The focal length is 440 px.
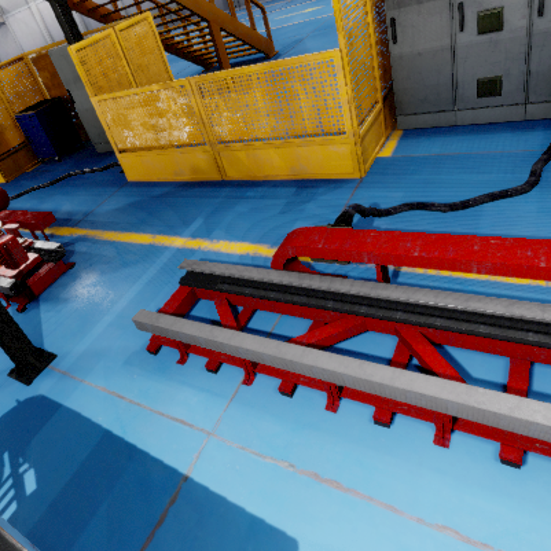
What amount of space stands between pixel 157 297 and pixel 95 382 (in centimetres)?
107

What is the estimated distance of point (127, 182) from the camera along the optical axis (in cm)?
716

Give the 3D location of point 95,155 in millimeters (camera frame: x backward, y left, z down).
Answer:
(-8817, 3893, -2585)

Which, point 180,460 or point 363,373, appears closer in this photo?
point 363,373

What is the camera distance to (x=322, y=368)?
2.86 m

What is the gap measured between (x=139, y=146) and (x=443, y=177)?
4.32m

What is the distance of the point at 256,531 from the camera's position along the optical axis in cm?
259

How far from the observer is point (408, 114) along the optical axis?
19.3 ft

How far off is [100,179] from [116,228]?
2.27 meters

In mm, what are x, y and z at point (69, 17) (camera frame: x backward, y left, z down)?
(-5948, 3116, -3917)

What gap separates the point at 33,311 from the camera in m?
4.77

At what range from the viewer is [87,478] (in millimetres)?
3026

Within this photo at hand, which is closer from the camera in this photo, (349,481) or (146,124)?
(349,481)

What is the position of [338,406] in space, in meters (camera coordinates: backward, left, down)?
(-3.07, -0.38, 0.84)

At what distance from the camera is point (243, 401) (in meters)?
3.26

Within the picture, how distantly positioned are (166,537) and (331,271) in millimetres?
2454

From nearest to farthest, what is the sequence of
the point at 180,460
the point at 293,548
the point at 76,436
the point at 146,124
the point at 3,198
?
the point at 293,548 → the point at 180,460 → the point at 76,436 → the point at 3,198 → the point at 146,124

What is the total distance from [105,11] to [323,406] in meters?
9.99

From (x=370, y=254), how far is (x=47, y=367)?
3.09 metres

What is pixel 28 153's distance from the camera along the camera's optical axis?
932 cm

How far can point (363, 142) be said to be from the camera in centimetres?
524

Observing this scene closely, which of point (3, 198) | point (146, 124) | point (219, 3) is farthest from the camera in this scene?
point (219, 3)

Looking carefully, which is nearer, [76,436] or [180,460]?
[180,460]
